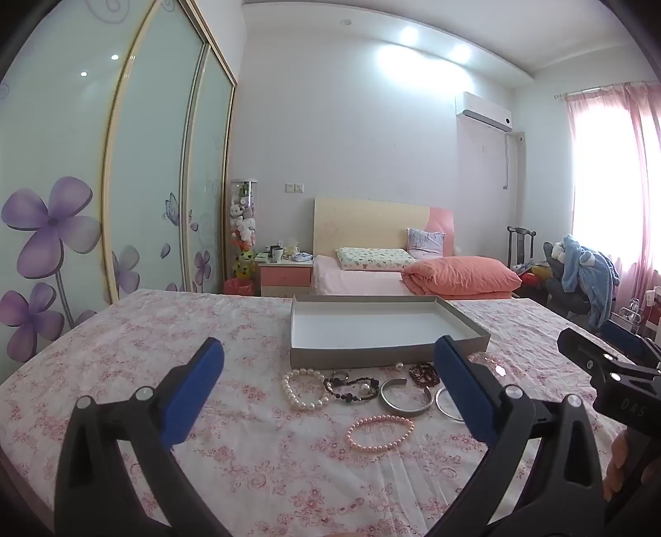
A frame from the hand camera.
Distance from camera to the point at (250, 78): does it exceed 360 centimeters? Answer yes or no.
No
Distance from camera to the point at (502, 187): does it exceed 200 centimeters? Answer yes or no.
Yes
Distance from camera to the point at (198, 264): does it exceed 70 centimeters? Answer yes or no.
Yes
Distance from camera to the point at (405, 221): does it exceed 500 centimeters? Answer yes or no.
No
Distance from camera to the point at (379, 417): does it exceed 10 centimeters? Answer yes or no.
Yes
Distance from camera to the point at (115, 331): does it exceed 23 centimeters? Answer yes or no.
Yes
